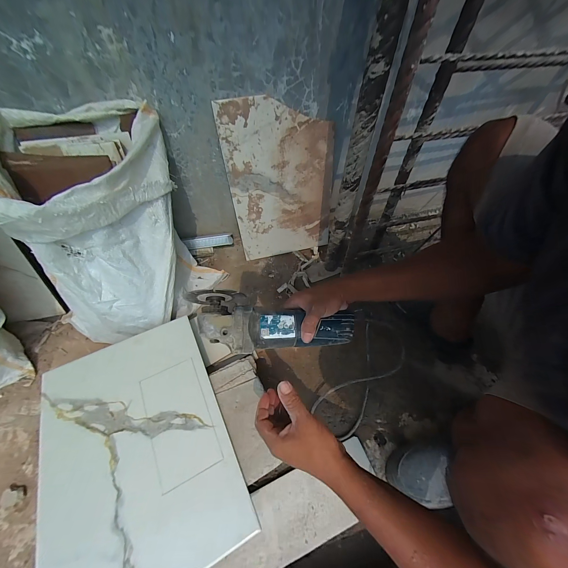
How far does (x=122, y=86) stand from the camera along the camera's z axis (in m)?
0.444

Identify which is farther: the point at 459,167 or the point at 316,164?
the point at 316,164

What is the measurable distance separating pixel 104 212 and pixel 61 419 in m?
0.376

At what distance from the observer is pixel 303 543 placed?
1.380 ft

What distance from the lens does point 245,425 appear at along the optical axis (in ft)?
1.484

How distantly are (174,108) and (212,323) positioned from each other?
0.439m

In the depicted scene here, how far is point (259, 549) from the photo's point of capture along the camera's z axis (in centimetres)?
41.3

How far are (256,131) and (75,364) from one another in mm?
605

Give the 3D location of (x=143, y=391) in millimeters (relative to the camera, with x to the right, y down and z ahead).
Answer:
(-266, 205, 468)

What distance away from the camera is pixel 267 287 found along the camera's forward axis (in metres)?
0.719

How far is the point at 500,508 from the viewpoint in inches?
6.63

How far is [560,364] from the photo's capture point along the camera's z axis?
0.190 meters

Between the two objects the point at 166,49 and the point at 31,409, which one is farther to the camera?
the point at 31,409

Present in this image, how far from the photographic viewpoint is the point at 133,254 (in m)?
0.498

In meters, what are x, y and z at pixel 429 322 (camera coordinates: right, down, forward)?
(0.352, 0.094, 0.599)

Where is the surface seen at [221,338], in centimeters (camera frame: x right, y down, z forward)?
(-9.2, 8.0, 36.1)

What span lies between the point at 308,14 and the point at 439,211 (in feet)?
2.480

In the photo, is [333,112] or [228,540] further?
[333,112]

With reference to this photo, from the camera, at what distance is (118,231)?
465 millimetres

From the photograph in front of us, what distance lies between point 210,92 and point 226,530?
757 millimetres

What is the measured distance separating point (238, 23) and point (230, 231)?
1.521 feet

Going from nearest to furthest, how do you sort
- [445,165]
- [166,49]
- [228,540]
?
[228,540], [166,49], [445,165]

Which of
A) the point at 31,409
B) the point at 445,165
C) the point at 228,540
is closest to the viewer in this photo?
the point at 228,540
